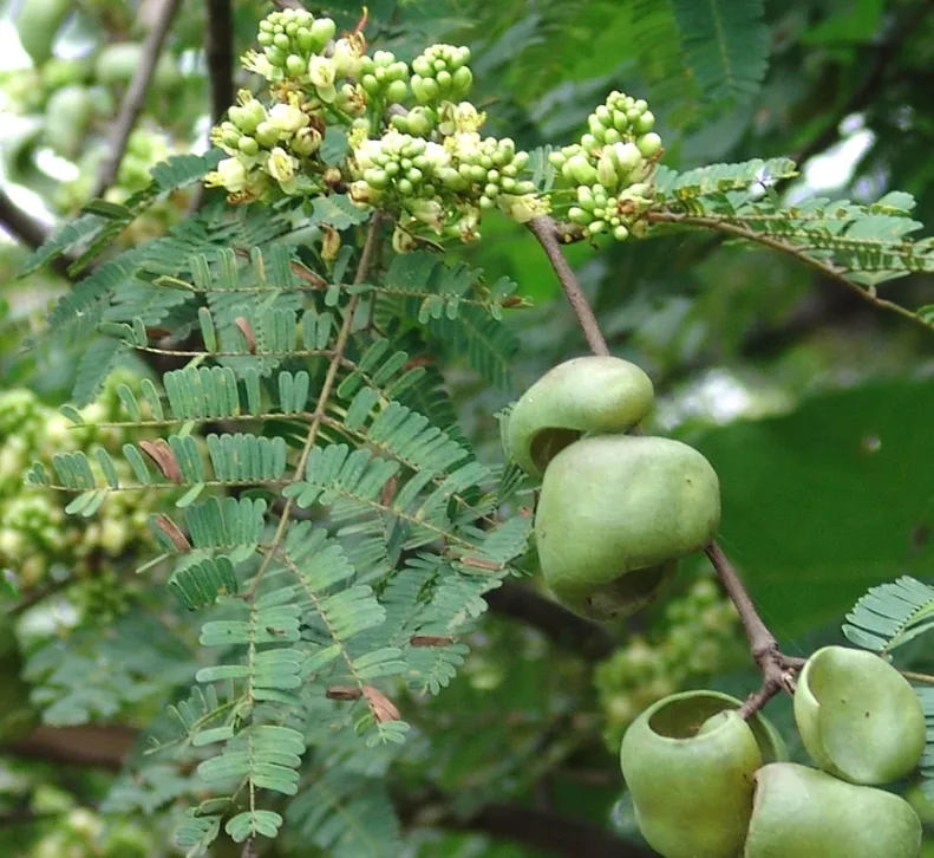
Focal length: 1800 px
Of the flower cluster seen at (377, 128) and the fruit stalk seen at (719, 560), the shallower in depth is the fruit stalk.
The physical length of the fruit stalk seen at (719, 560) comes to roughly 85 millimeters.
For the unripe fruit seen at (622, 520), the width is 32 millimeters.
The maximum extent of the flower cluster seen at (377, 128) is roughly 60 millimeters.
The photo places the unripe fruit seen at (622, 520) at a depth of 283 millimeters.
